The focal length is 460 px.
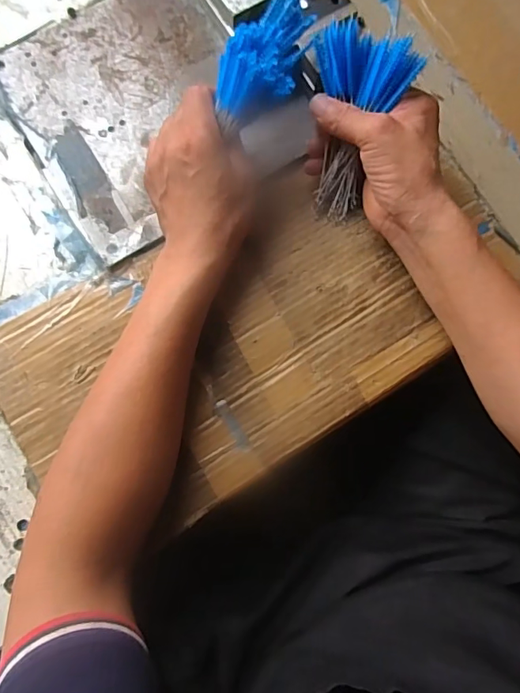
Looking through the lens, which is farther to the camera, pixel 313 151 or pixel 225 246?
pixel 313 151

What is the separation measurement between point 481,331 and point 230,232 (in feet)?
0.656

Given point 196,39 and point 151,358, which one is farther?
point 196,39

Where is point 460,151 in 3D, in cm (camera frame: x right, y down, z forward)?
(18.5, -17.9, 42.5)

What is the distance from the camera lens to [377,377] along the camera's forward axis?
39.2cm

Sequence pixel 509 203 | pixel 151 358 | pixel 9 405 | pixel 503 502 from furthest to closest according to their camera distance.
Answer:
pixel 503 502 → pixel 509 203 → pixel 9 405 → pixel 151 358

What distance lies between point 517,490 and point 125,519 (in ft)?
1.253

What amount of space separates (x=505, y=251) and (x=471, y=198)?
0.188 ft

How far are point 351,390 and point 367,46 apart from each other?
266 mm

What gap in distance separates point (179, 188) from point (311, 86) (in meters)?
0.168

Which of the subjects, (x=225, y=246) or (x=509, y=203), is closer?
(x=225, y=246)

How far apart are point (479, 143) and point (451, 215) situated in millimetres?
147

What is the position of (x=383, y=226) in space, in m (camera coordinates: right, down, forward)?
(0.099, -0.097, 0.372)

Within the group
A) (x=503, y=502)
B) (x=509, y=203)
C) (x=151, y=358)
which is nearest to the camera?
(x=151, y=358)

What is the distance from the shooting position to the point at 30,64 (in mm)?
418

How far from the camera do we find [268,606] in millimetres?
456

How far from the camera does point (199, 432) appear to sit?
1.244 feet

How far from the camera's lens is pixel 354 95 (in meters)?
0.355

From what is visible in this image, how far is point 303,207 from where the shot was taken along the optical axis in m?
0.408

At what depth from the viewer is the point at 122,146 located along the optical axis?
0.409 m

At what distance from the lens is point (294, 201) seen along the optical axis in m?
0.407

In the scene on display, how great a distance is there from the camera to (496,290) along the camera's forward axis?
0.334 metres

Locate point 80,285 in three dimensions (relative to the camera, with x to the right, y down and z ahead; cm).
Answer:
(-15.3, -5.2, 39.5)
